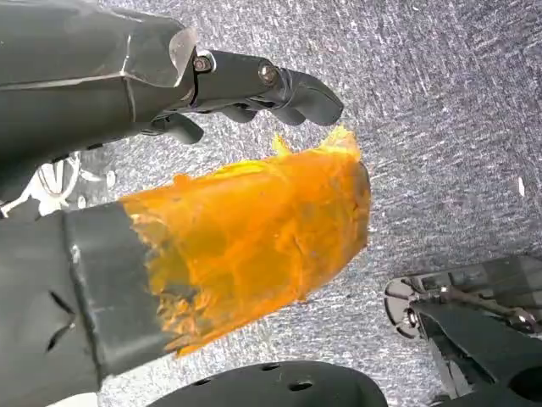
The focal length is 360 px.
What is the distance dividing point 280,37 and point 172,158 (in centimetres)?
36.0

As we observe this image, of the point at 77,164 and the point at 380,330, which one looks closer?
the point at 380,330

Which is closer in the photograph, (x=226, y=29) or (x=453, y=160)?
(x=453, y=160)

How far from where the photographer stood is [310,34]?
61.4 cm

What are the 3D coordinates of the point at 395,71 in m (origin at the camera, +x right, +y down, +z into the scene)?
(0.181, -0.192, 0.538)

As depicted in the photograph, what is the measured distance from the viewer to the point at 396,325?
0.54m

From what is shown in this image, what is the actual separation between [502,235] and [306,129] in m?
0.32

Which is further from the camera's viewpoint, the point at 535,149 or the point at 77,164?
the point at 77,164

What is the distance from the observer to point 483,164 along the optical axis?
18.98 inches

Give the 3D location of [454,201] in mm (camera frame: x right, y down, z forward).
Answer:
(248, -3, 505)

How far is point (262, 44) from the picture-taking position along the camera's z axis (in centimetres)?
67.1

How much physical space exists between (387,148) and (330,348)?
0.35 m

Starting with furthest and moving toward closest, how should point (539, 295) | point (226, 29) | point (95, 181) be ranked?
1. point (95, 181)
2. point (226, 29)
3. point (539, 295)

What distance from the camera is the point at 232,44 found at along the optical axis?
71.1 cm

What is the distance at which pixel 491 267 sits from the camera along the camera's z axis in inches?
18.66

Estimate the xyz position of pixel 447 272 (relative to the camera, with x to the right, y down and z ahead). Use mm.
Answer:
(238, 93, 501)

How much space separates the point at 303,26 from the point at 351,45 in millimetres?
100

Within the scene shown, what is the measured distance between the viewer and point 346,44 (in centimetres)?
57.9

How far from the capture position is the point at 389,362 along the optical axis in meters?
0.58

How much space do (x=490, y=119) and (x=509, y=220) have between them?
12.9 centimetres

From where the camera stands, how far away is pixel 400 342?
0.57 m

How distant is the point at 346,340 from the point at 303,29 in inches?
21.00

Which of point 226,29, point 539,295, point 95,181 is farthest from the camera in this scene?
point 95,181
